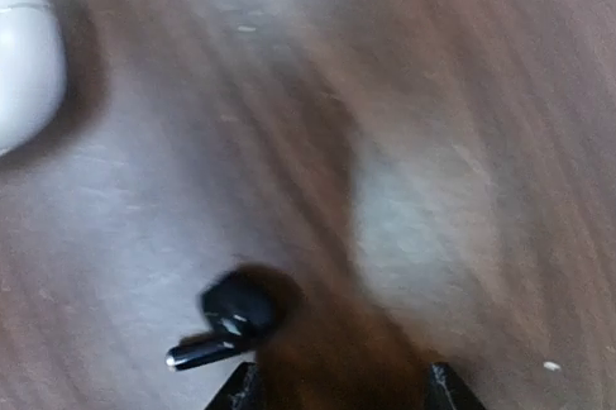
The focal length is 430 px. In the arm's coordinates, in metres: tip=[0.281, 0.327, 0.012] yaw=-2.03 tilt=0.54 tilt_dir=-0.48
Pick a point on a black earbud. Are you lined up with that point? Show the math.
Black earbud: at (243, 314)
Where the gripper would land: (344, 383)
Offset right in the picture ~ -0.022 m
Offset up in the picture ~ 0.020 m
Picture right, in the arm's axes = (cos(yaw), sin(yaw)) = (cos(-2.03), sin(-2.03)) = (-0.443, -0.896)
Picture up, in the arm's axes = (-sin(yaw), cos(yaw)) = (0.896, -0.443)
Move = offset right * picture right + offset up * picture up = -0.022 * (-0.443, -0.896) + 0.020 * (0.896, -0.443) = (0.028, 0.011) m
New position = tip + move = (0.281, 0.327) + (0.028, 0.011) = (0.309, 0.338) m
Distance to move = sqrt(0.028**2 + 0.011**2) = 0.030 m
Lined up (within 0.02 m)? 0.030 >= 0.02, so no
